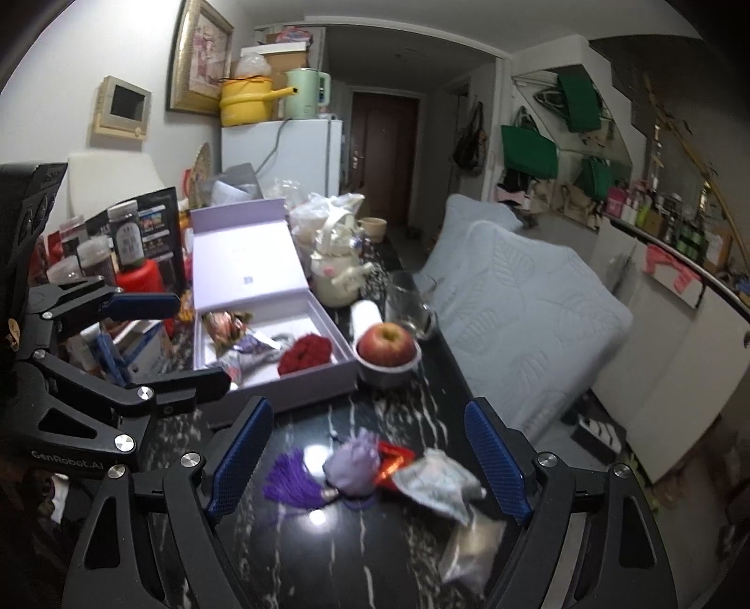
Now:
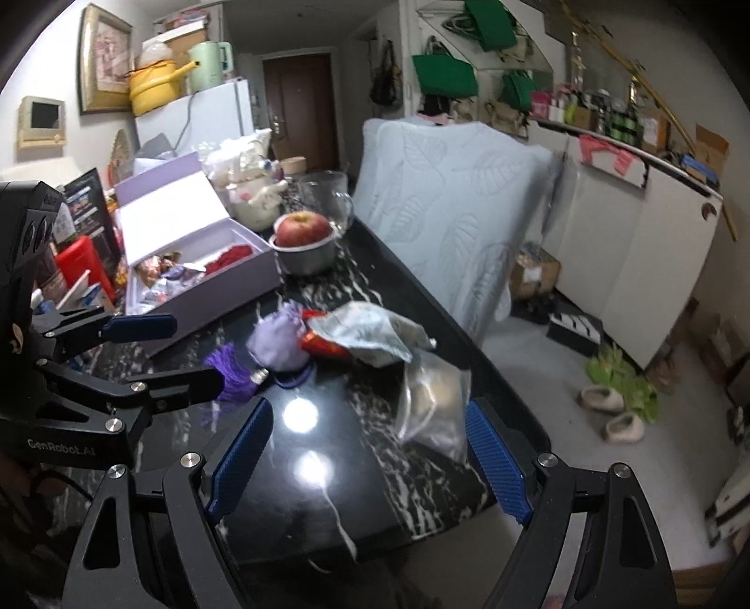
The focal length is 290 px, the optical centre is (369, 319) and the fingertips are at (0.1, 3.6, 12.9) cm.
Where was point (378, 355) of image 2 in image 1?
[442, 512]
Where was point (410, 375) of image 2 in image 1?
[463, 533]
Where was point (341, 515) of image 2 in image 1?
out of view
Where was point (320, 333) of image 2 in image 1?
[398, 482]
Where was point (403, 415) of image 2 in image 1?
[450, 562]
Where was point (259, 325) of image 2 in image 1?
[337, 449]
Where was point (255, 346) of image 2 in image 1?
[330, 468]
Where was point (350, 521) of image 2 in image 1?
out of view
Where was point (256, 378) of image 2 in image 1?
[326, 495]
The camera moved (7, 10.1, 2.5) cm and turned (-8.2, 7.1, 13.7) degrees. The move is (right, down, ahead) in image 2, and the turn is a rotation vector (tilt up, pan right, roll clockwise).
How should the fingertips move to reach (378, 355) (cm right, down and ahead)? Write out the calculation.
Match in image 1: (442, 512)
Lens distortion: too large to triangulate
Estimated depth ≈ 23.1 cm
Right of the camera = (x − centre x) × depth ÷ focal length = (378 − 369) × 23.1 ÷ 290 = 0.7 cm
Down from the camera = (y − centre y) × depth ÷ focal length = (355 − 319) × 23.1 ÷ 290 = 2.9 cm
Offset = (right, down, depth) − fingertips = (0.7, 2.9, 23.1) − (0.1, 3.6, 12.9) = (0.6, -0.7, 10.2) cm
If I closed now, would that point be between the fingertips? no
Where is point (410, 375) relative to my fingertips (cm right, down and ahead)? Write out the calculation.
Match in image 1: (463, 533)
Lens distortion: too large to triangulate
Estimated depth ≈ 21.5 cm
Right of the camera ≈ 3.2 cm
Down from the camera ≈ 4.3 cm
Offset = (right, down, depth) − fingertips = (3.2, 4.3, 21.5) − (0.1, 3.6, 12.9) = (3.1, 0.7, 8.6) cm
If I closed now, would that point be between the fingertips? no
